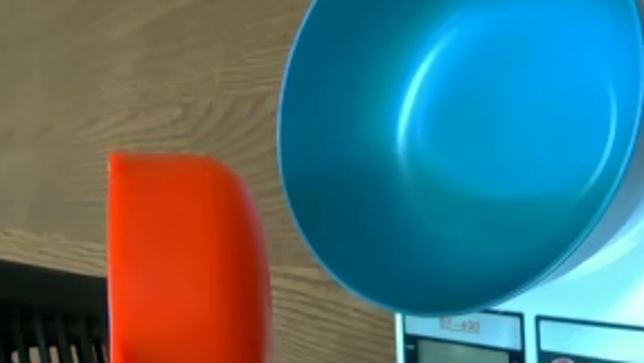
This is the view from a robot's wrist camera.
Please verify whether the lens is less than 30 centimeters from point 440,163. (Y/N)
N
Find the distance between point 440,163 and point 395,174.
2.2 centimeters
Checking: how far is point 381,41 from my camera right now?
36.7 centimeters from the camera.
